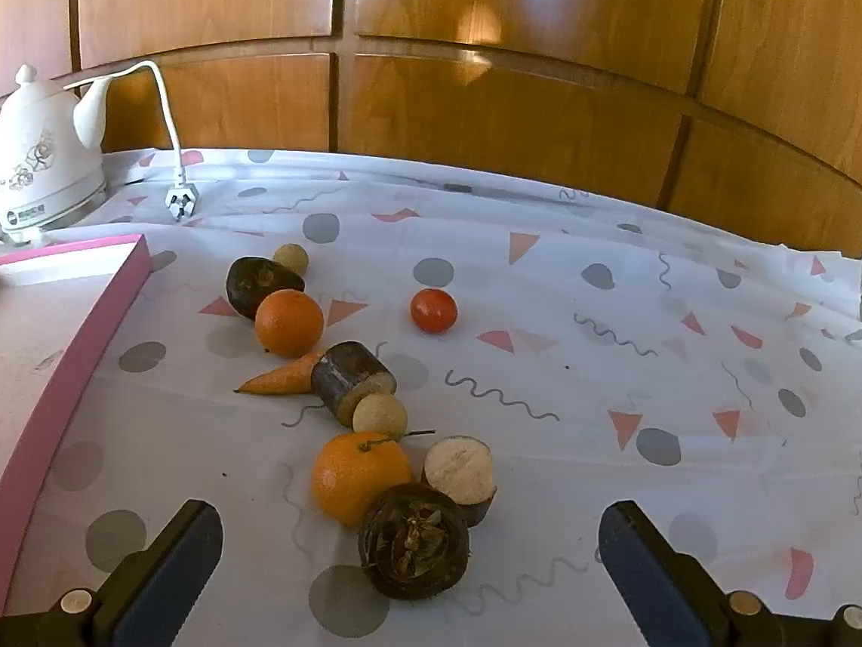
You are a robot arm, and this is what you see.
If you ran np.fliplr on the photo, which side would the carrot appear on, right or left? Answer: Right
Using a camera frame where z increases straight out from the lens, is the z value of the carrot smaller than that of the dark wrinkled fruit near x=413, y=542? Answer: No
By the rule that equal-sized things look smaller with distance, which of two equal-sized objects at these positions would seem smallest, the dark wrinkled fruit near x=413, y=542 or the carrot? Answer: The carrot
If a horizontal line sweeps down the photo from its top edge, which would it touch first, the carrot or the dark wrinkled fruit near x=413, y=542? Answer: The carrot
